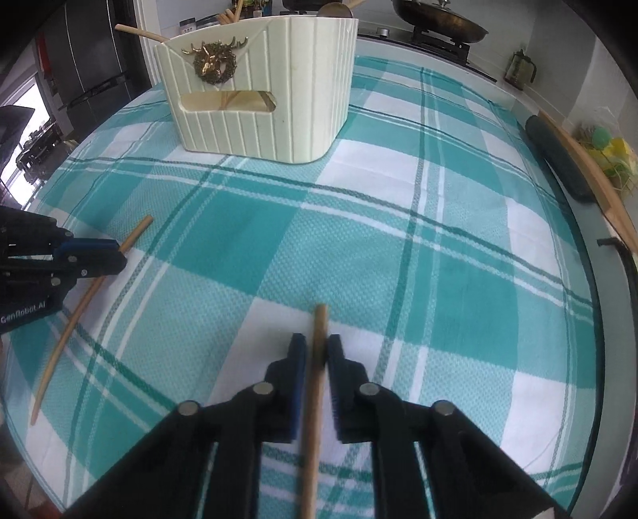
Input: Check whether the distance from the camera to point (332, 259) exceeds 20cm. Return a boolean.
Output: False
